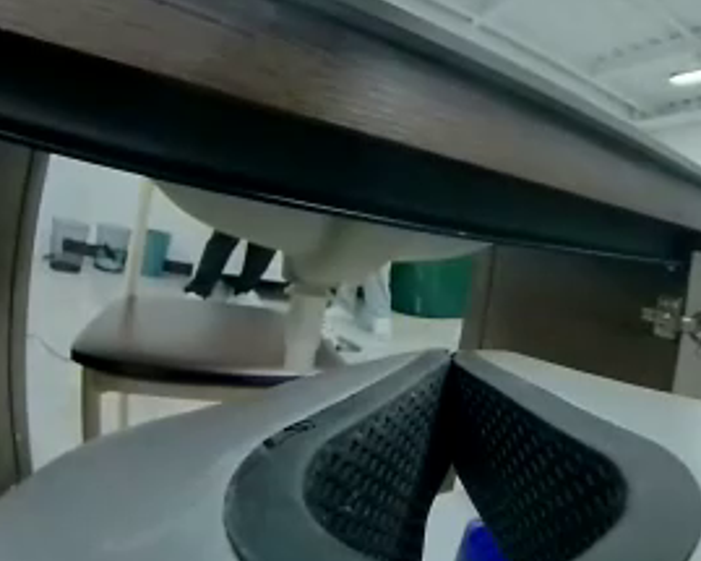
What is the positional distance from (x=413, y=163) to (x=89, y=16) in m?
0.158

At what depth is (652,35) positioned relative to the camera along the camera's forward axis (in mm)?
2472

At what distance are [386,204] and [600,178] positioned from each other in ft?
0.536

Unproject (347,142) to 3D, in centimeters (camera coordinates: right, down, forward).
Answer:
(-0.3, -6.3, 17.6)

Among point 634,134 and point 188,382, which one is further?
point 188,382

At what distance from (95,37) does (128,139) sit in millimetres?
43

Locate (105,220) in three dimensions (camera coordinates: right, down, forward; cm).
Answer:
(-169.9, -32.4, 261.1)

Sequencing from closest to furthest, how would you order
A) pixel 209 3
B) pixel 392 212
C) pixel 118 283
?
1. pixel 209 3
2. pixel 392 212
3. pixel 118 283

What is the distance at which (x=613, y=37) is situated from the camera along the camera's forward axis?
2.740 meters

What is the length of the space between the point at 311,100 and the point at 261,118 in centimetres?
2.3

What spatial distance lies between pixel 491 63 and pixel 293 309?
0.313m

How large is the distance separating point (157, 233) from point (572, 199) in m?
2.782

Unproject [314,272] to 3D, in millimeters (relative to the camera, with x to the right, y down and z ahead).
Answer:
(-34, -7, 375)

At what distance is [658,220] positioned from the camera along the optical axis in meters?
0.283

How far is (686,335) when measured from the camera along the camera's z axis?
0.347 meters

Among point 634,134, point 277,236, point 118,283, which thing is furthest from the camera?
point 118,283

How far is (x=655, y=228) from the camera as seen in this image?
29.8 centimetres

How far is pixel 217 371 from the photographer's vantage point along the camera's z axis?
521 mm

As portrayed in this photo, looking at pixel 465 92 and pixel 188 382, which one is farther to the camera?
pixel 188 382

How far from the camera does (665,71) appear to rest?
9.399 feet

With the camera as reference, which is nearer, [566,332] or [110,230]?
[566,332]

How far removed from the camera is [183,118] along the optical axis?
15.4 cm

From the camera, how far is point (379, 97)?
0.556 feet
